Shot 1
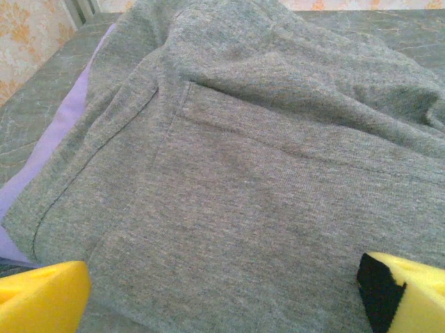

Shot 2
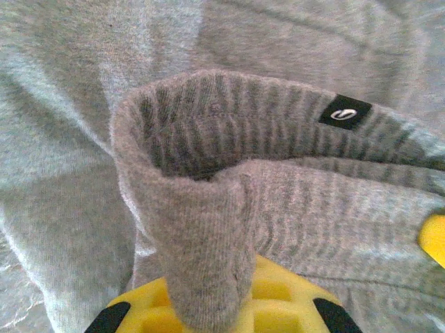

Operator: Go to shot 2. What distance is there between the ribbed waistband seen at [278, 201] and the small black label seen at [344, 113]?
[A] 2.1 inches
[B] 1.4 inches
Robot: [A] 2.1 inches
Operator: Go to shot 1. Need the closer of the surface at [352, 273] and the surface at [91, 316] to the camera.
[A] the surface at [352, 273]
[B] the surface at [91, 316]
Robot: [A] the surface at [352, 273]
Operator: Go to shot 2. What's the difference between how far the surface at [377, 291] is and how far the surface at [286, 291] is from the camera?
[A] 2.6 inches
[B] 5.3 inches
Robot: [A] 2.6 inches
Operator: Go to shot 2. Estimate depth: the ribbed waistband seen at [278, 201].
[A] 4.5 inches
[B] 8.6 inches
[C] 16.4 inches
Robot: [A] 4.5 inches
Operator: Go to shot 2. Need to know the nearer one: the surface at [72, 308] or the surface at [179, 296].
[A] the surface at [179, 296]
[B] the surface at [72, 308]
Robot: [A] the surface at [179, 296]
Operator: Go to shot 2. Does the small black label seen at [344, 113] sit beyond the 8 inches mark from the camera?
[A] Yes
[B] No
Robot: [B] No
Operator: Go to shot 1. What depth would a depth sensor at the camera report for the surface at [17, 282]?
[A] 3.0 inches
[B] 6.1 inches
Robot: [A] 3.0 inches
